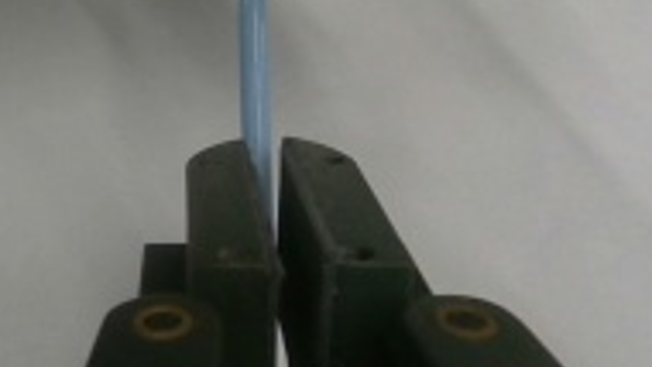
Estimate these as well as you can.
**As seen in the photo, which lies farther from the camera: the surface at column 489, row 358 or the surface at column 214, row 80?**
surface at column 214, row 80

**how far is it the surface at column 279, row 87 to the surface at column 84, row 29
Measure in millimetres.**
45

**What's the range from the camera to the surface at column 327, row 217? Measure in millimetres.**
84

